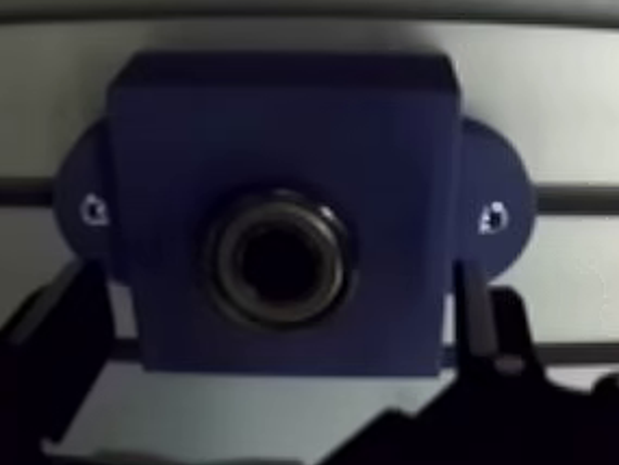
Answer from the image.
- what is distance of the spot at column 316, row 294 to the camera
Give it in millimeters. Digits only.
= 180
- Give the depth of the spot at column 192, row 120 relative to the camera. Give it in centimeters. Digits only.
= 17.4
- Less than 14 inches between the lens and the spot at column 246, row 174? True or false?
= True.
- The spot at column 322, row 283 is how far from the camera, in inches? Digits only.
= 7.0
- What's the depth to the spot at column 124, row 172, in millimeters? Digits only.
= 180
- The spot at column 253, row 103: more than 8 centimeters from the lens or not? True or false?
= True.
